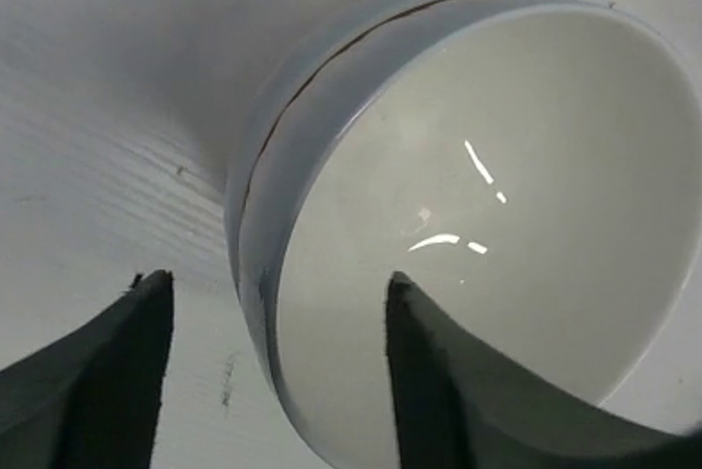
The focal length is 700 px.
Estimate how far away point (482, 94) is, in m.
0.194
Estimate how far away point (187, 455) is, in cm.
25.5
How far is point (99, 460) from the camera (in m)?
0.097
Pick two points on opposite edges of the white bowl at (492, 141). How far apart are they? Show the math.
Physical size ~ 10.9 cm
Edge pixels: (241, 301), (698, 113)
Size in pixels = sqrt((698 - 241)**2 + (301 - 113)**2) = 494 px
